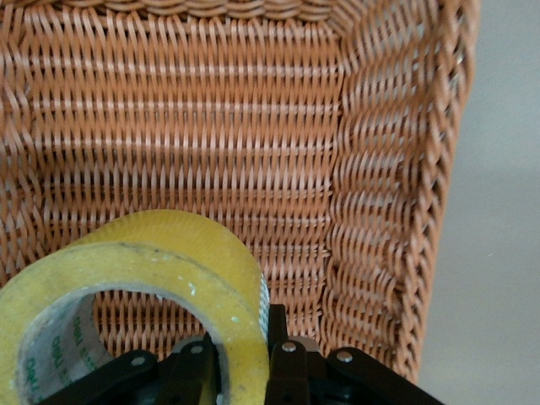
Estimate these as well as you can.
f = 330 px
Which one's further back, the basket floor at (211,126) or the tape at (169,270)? The basket floor
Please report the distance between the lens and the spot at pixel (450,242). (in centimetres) 22.4cm
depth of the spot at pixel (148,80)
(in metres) 0.176m
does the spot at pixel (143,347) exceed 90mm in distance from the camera Yep
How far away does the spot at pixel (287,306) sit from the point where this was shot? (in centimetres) 21.3cm
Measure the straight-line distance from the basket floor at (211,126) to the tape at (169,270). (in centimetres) 10.2cm
